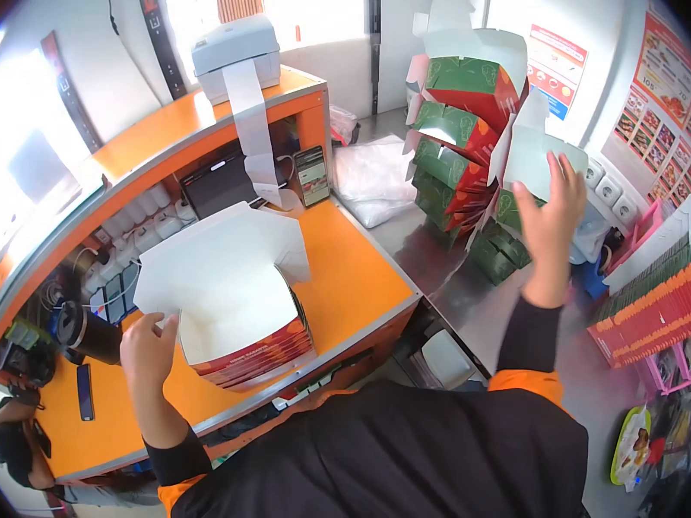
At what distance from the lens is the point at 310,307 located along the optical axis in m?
0.54

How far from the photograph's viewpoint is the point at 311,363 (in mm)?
473

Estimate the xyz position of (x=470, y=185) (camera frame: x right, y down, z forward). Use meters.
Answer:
(0.225, -0.133, 0.431)

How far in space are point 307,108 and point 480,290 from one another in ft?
1.92

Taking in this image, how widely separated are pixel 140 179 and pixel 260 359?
0.39 m

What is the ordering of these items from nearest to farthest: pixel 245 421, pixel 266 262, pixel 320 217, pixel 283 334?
1. pixel 283 334
2. pixel 266 262
3. pixel 320 217
4. pixel 245 421

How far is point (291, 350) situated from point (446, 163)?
400 mm

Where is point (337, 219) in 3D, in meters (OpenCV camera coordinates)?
(-0.022, -0.106, 0.719)

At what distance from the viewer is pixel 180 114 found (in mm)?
549

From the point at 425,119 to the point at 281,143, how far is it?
521 millimetres

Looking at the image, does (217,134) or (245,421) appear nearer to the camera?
(217,134)

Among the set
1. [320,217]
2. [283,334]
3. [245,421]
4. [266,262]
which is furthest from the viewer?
[245,421]

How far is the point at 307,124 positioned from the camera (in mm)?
526

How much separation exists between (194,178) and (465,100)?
0.62m

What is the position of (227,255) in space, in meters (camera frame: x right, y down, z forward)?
(-0.169, -0.005, 0.353)

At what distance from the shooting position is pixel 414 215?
0.73 metres

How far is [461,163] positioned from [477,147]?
4.6cm

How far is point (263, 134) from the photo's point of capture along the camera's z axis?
46.3 centimetres

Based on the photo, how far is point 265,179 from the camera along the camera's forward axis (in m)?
0.54

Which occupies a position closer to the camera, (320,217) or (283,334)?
(283,334)

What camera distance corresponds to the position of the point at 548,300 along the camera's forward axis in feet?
0.83

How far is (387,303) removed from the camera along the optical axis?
64.0cm

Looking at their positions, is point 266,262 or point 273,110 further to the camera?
point 273,110
